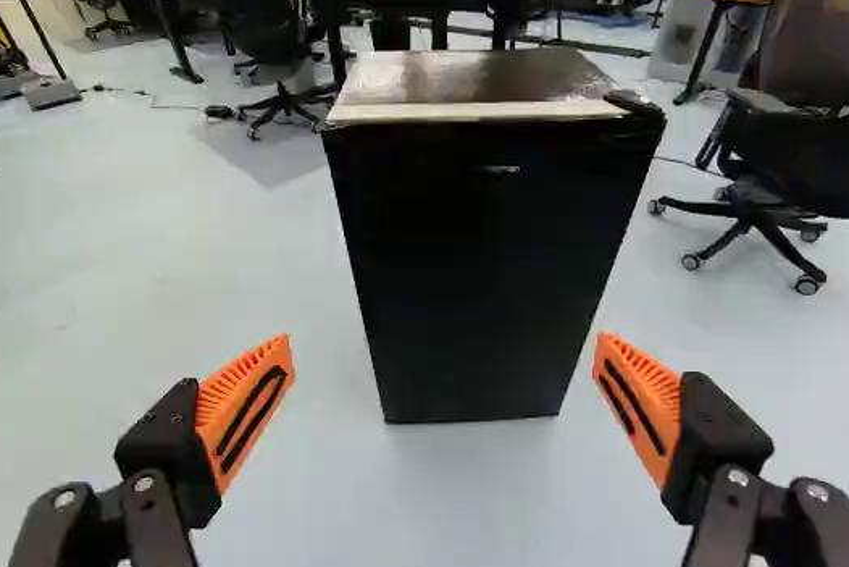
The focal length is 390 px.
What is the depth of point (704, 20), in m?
2.906
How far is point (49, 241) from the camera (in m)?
1.683
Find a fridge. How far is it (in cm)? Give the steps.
Pixel: (485, 259)
Endpoints: (345, 238), (623, 235)
Size in pixels = √((623 - 345)² + (238 - 235)²) = 278 px
Physical size ≈ 45.9 cm
Depth = focal length · physical size / size in pixels = 390 · 45.9 / 278 = 64.4 cm
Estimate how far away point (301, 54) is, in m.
2.230
